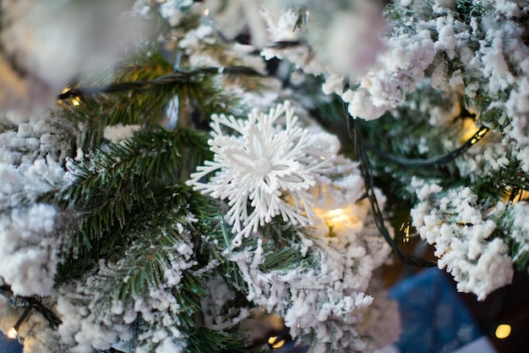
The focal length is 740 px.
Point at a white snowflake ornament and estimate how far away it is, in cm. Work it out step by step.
Pixel: (262, 169)
Endpoints: (226, 217), (302, 129)
Span in pixels = √((302 - 226)² + (217 - 129)²) = 116 px
Actual span ≈ 8.2 cm
Depth = focal length · actual span / span in pixels = 740 · 8.2 / 116 = 52.3 cm
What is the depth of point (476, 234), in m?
0.48
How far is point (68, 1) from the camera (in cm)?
37.0
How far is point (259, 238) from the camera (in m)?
0.53
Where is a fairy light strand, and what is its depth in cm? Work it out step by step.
Pixel: (157, 81)
Endpoints: (57, 96), (257, 71)
Span in pixels = √((257 - 57)² + (96 - 71)²) = 202 px
Actual span ≈ 15.6 cm
Depth = focal length · actual span / span in pixels = 740 · 15.6 / 202 = 57.1 cm
